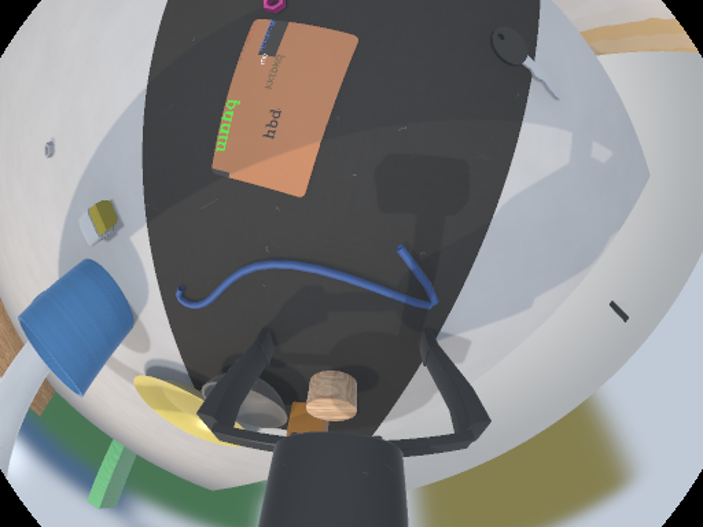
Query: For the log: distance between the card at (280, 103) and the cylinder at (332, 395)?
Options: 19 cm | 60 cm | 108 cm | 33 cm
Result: 19 cm
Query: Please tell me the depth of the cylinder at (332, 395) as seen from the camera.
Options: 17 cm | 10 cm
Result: 17 cm
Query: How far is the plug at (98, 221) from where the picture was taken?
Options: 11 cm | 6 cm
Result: 11 cm
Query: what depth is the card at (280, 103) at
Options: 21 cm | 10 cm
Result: 10 cm
